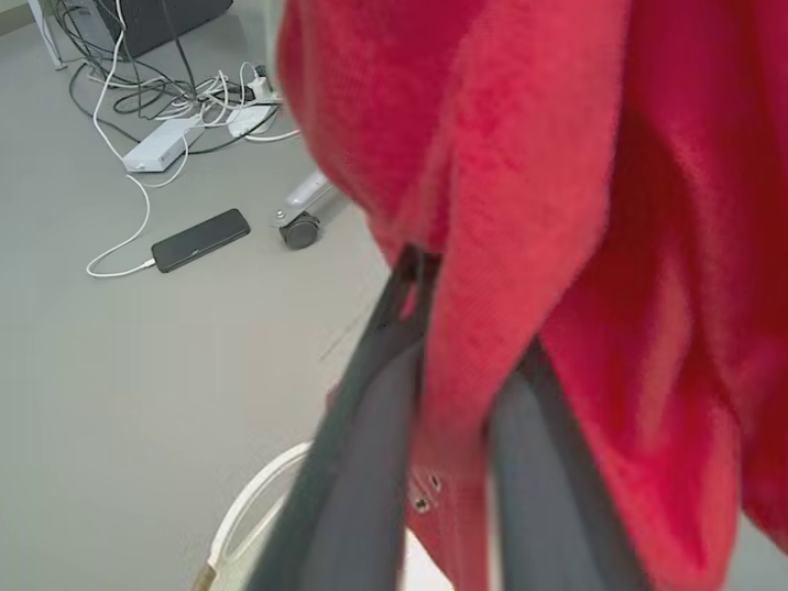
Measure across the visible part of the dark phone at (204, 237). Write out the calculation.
Physical size ≈ 16.1 cm
Opposite edges: (155, 260), (244, 220)
Size in the image = √((244 - 155)² + (260 - 220)²) = 98 px
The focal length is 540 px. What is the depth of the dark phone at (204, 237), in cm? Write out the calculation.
Distance from the camera = focal length × physical size / size in the image = 540 × 16.1 / 98 = 88.7 cm
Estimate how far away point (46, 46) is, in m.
1.84
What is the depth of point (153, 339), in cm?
78.1
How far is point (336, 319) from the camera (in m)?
0.78
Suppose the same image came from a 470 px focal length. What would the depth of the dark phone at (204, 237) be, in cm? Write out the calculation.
Distance from the camera = focal length × physical size / size in the image = 470 × 16.1 / 98 = 77.2 cm
